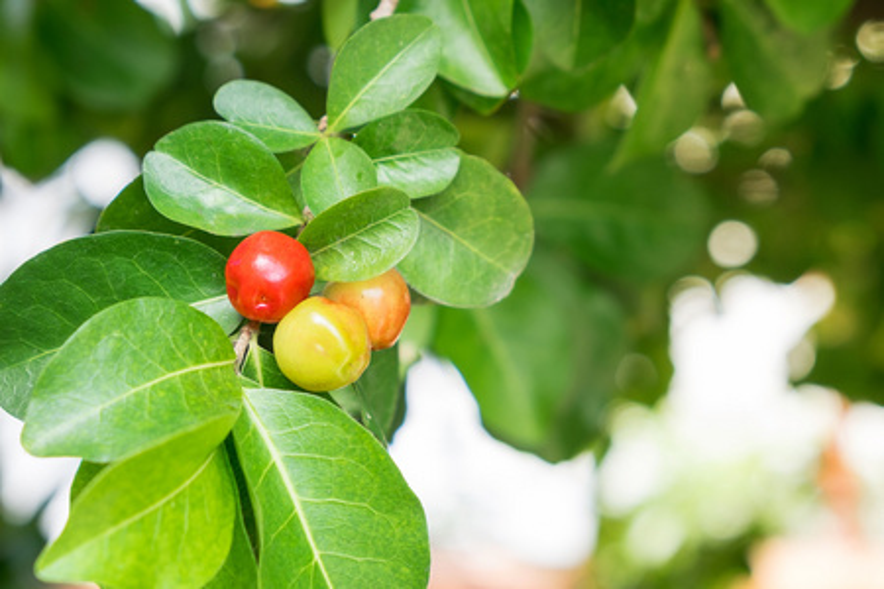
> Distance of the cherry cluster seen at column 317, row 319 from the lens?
27 centimetres
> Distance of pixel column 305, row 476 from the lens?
26 centimetres
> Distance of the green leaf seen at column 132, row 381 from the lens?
25 centimetres
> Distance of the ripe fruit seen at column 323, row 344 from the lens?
26 centimetres
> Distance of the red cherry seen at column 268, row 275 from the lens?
27 centimetres
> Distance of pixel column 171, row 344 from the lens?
26 centimetres
